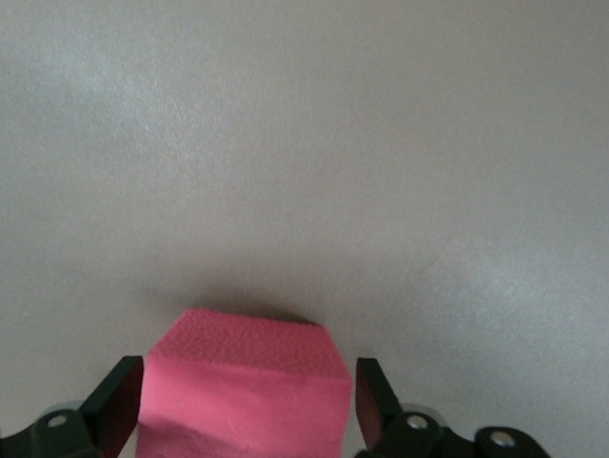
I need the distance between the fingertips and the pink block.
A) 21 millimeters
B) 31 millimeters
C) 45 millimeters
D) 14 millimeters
C) 45 millimeters
